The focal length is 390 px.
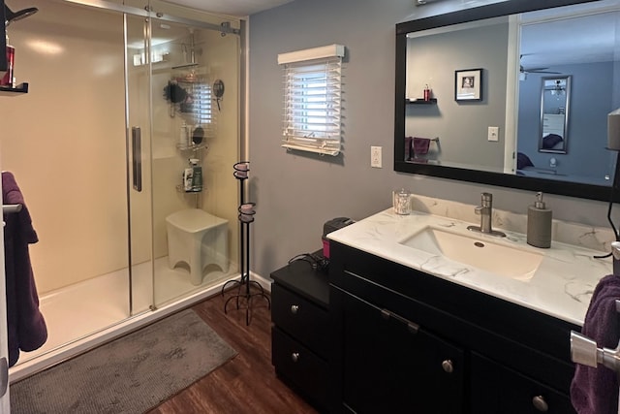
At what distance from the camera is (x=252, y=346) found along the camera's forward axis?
7.82 feet

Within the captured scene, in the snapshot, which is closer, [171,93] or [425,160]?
[425,160]

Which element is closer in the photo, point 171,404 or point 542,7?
point 542,7

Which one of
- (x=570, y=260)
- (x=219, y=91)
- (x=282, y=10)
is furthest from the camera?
(x=219, y=91)

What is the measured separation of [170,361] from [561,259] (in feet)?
6.68

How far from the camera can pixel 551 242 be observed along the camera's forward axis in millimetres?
1532

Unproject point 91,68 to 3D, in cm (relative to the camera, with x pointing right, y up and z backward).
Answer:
(-166, 105, -292)

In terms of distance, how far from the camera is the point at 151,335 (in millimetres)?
2484

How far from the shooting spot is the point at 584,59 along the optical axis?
1.40 metres

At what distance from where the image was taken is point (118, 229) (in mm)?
3271

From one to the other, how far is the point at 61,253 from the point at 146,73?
1.54 meters

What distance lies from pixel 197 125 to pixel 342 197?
1407 millimetres

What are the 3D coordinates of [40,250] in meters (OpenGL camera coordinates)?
(-1.99, -0.32, -2.84)

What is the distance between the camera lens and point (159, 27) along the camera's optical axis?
260cm

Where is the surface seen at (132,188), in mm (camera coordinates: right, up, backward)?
(-1275, 132, -2762)

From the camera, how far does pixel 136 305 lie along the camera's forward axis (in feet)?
8.84

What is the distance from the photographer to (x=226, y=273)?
127 inches

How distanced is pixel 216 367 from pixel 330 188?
48.9 inches

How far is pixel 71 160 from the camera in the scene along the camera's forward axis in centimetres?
291

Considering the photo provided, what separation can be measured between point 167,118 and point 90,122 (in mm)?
637

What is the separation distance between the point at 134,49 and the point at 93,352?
1949 mm

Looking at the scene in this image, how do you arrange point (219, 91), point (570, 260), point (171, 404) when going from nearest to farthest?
1. point (570, 260)
2. point (171, 404)
3. point (219, 91)

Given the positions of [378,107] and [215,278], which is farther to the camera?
[215,278]
